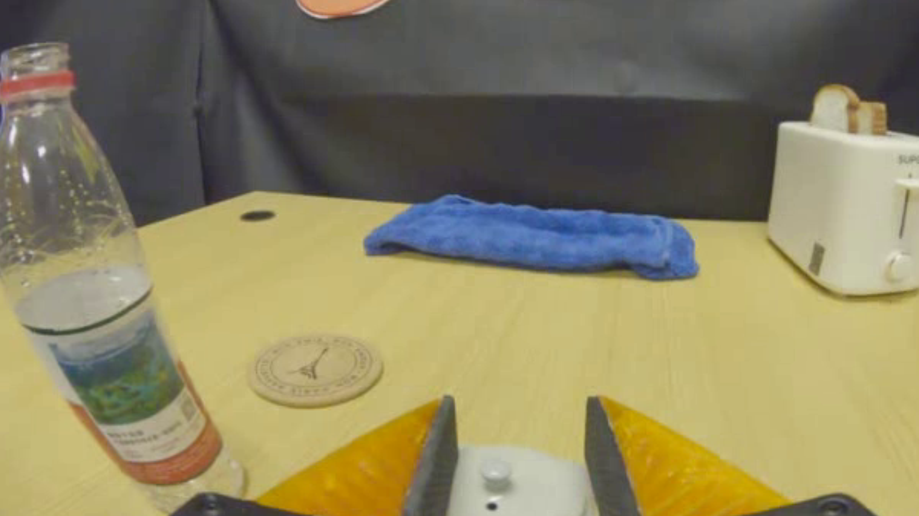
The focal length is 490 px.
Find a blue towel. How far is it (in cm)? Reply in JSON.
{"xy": [527, 236], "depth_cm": 54.7}
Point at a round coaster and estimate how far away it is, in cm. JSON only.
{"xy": [316, 371], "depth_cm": 27.7}
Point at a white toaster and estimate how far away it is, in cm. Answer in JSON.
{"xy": [861, 182], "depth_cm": 36.1}
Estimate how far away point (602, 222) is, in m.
0.568
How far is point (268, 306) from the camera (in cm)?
37.6
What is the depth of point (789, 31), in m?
0.536
